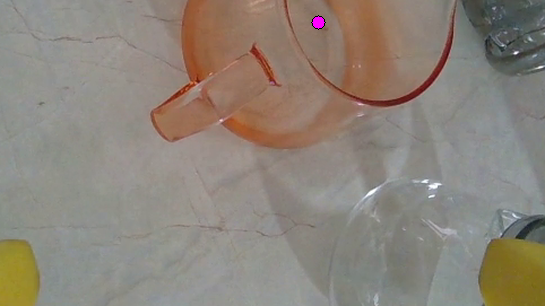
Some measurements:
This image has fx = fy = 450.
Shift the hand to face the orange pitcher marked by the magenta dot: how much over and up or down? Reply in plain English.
The horizontal and vertical correction to target the orange pitcher marked by the magenta dot is 3 cm right and 0 cm up.
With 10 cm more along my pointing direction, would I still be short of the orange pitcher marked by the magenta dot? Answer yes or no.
yes
